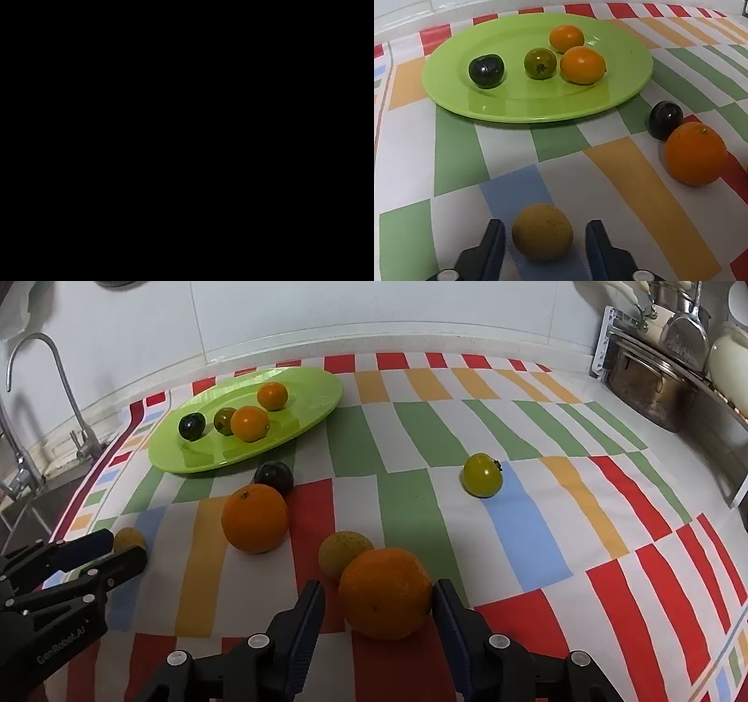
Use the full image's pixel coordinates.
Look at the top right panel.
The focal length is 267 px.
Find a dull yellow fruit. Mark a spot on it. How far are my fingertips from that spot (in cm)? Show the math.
Where the fingertips would meet: pixel (544, 229), depth ≈ 13.1 cm
Dull yellow fruit: pixel (542, 232), depth ≈ 11.2 cm
Ahead = object depth - fingertip depth = 11.2 - 13.1 = -1.9 cm
Right of the fingertips ≈ -0.1 cm
Down from the fingertips ≈ -0.4 cm
Straight-line distance = √(ahead² + right² + down²) = √((-1.9)² + (-0.1)² + (-0.4)²) = 1.9 cm
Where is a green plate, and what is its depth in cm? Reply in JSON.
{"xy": [461, 99], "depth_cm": 19.1}
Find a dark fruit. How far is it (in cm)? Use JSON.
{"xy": [485, 72], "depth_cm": 20.5}
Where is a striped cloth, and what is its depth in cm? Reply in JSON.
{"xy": [461, 150], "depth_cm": 17.8}
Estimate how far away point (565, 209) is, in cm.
14.5
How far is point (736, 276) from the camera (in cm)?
10.8
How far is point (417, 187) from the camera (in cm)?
15.8
